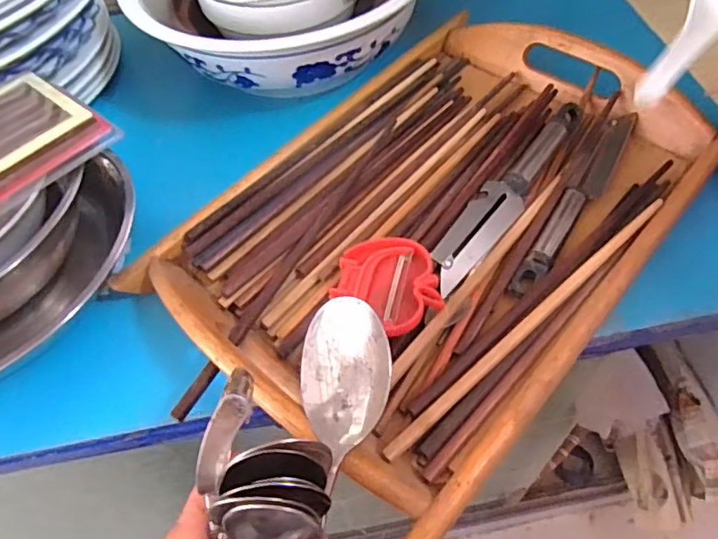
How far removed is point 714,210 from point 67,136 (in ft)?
1.42

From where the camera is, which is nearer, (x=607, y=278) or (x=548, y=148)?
(x=607, y=278)

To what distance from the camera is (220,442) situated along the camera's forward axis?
0.642 feet

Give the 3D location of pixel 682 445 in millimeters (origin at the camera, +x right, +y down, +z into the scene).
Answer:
(417, 227, 707)

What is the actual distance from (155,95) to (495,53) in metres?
0.36

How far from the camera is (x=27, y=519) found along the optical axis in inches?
24.69

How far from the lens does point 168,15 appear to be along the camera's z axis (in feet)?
1.52

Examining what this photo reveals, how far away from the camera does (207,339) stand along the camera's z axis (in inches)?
11.73

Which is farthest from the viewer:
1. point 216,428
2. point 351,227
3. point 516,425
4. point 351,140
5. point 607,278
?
point 351,140

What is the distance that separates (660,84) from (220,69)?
30.8 cm

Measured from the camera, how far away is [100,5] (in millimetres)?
510

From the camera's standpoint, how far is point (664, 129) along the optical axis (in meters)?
0.40

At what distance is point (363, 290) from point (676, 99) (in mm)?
272

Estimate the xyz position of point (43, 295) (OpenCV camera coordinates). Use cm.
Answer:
(-21.3, 1.7, 37.5)

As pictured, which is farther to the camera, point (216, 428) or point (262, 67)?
point (262, 67)

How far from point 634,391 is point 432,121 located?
49.5 centimetres

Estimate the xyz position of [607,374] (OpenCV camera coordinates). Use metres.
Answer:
(0.313, 0.133, 0.693)

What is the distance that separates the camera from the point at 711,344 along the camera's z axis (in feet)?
2.27

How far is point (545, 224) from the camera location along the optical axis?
352mm

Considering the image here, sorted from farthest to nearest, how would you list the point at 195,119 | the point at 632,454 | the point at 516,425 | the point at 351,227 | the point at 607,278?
the point at 632,454 > the point at 195,119 > the point at 351,227 > the point at 607,278 > the point at 516,425

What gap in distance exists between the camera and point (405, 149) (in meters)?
0.40

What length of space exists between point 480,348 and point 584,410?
46.5cm
